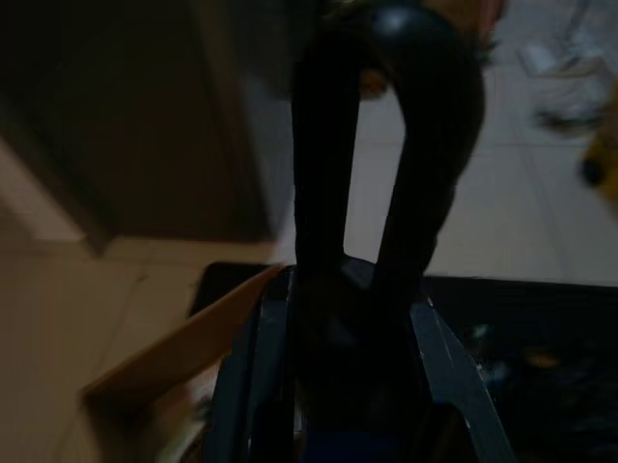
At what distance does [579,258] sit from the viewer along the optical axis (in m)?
0.845

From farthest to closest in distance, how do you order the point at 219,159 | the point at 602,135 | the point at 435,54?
the point at 602,135, the point at 219,159, the point at 435,54

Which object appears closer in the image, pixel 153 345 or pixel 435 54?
pixel 435 54

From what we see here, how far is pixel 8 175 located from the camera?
0.821 meters

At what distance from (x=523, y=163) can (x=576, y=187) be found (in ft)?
0.474

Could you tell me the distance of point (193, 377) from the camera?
67.8 cm

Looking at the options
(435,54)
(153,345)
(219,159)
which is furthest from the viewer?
(219,159)

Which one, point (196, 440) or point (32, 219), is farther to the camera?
point (32, 219)

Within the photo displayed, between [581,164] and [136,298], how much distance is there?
118.8 centimetres

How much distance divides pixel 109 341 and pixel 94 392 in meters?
0.305

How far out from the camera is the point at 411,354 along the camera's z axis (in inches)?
2.90

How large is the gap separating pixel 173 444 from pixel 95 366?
302mm

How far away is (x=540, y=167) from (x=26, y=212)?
1.324 metres

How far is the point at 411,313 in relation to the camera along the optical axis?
7.9cm

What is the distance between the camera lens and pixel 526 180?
3.349ft

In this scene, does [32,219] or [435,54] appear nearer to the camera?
[435,54]

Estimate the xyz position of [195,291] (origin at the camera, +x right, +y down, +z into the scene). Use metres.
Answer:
(-0.252, 0.133, 0.851)

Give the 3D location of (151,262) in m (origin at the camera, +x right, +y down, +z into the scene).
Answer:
(-0.395, 0.078, 0.955)

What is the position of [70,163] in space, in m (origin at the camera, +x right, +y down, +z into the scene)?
(-0.532, -0.152, 0.844)

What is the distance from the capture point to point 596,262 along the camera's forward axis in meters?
0.836

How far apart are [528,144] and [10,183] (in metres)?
1.340

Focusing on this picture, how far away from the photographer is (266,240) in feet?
3.047

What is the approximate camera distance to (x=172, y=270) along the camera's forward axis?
93.6 cm
